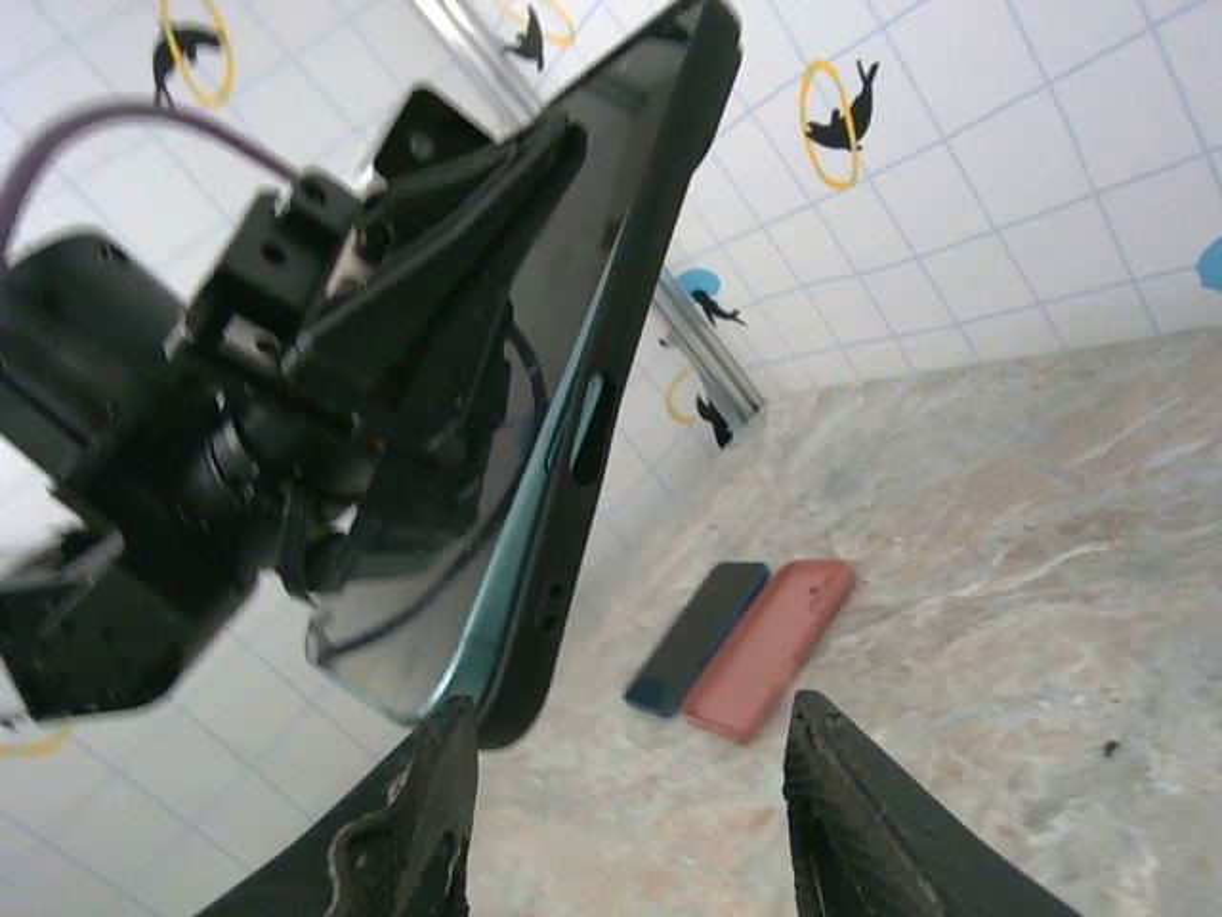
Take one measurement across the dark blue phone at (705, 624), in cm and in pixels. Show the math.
Real size ≈ 14.7 cm
Edges: (645, 711), (749, 562)
Size in pixels = √((749 − 645)² + (711 − 562)²) = 182 px
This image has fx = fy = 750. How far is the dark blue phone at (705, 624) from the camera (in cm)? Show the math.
Depth = focal length × real size ÷ size in pixels = 750 × 14.7 ÷ 182 = 60.6 cm
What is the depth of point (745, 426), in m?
0.89
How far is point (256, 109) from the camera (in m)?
0.73
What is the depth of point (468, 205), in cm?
17.6
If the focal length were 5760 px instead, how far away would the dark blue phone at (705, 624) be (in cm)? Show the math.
Depth = focal length × real size ÷ size in pixels = 5760 × 14.7 ÷ 182 = 465.2 cm
